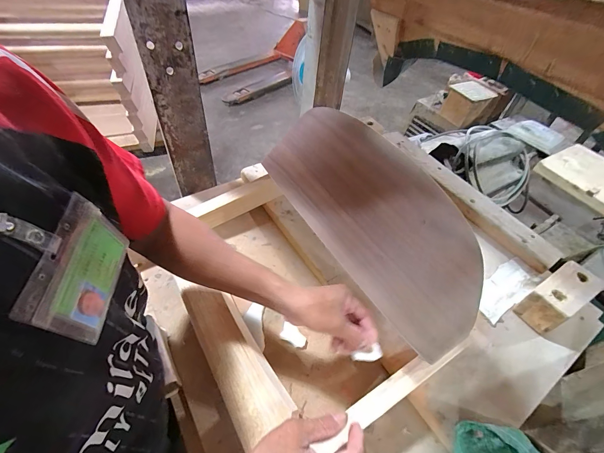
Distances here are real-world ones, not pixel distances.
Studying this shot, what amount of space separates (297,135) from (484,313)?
1.622 ft

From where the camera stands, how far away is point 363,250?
39.3 centimetres

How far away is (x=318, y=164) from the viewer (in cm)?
47.4

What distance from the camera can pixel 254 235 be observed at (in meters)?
0.69

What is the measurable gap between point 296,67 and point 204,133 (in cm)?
104.4

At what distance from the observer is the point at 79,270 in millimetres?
235

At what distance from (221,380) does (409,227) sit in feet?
1.20

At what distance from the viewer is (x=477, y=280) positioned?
1.179ft

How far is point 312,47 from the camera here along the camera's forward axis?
728 mm

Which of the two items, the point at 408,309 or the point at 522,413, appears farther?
the point at 522,413

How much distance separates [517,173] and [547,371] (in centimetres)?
87.3

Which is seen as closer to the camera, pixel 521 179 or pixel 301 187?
pixel 301 187

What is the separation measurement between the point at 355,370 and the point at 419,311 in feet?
0.68

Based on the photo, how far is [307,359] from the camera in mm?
527

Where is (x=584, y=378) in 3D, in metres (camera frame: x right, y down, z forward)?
(0.453, 0.243, 0.473)

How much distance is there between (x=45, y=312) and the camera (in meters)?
0.20

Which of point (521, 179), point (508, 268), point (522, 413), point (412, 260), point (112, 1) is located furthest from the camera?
point (521, 179)

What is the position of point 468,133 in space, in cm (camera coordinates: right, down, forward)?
(69.7, -38.9, 123.7)

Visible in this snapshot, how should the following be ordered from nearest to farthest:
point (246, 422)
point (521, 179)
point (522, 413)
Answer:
point (246, 422), point (522, 413), point (521, 179)

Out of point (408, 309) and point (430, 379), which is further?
point (430, 379)

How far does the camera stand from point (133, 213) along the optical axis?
1.126 ft

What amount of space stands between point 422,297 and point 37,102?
428 mm

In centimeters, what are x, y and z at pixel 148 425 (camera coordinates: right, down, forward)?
(-19.4, 25.0, 37.2)
